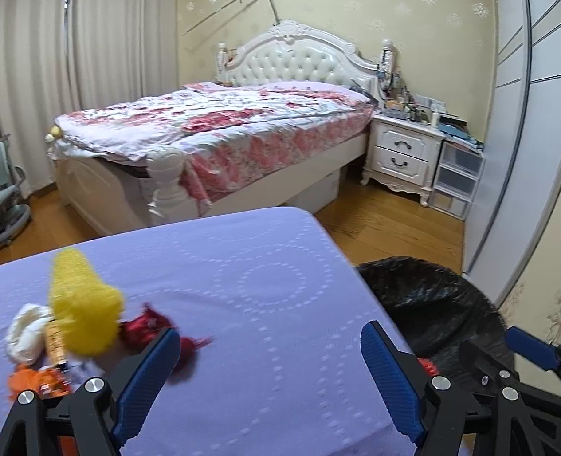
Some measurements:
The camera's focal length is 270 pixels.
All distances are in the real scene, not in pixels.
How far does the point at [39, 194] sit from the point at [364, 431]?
3140 mm.
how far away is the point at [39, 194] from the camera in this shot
1951 mm.
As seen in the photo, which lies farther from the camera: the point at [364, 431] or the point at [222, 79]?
The point at [222, 79].
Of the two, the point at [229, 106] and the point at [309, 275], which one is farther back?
The point at [229, 106].
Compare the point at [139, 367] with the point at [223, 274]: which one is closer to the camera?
The point at [139, 367].
